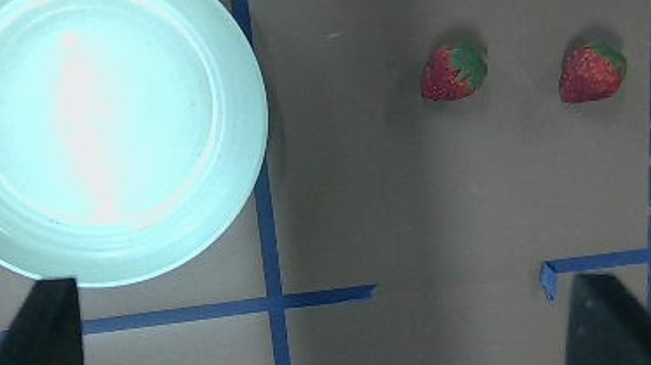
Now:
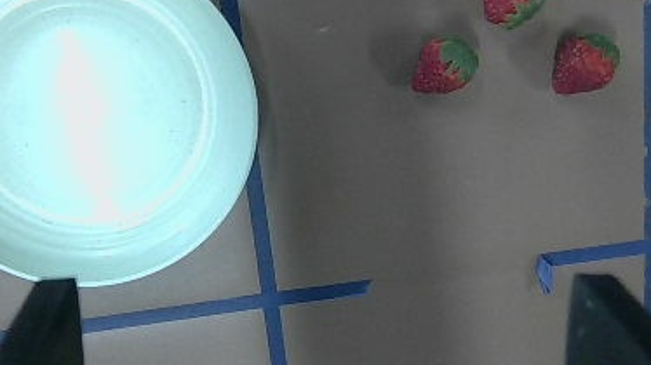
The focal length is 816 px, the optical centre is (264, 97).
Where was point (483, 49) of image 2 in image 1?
[491, 57]
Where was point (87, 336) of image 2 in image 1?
[90, 336]
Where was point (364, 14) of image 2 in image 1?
[374, 21]
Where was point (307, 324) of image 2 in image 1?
[311, 327]
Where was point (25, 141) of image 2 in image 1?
[35, 142]
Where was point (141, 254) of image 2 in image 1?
[149, 256]
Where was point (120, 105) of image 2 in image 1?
[131, 107]
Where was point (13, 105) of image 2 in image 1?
[23, 105]
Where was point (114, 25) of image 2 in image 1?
[125, 27]
